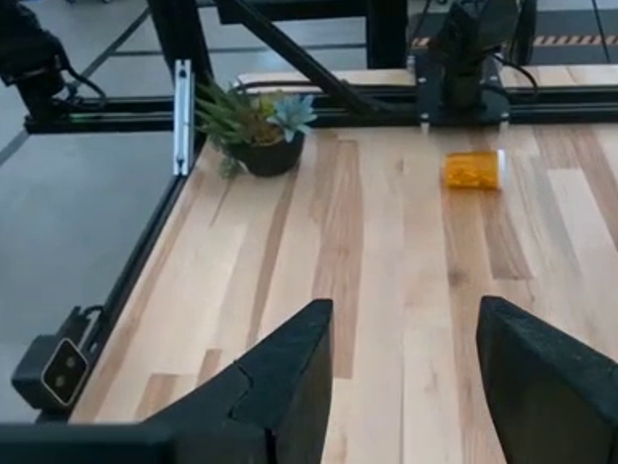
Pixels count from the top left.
Prompt: Report the depth value at the point at (350, 63). Answer in inches. Round it. Spell it out.
Response: Ninety-eight inches

Prompt: The point at (350, 63) from the point at (18, 256), distance, in inches? Round it. Spell it out.
Response: Sixty-three inches

Prompt: Depth to the point at (284, 458), please. Answer in inches. Round it. Spell it out.
Response: Three inches

Prompt: Find the distance between the point at (441, 274) and the camera. Answer in inches. Round it. Spell it out.
Response: Twenty inches

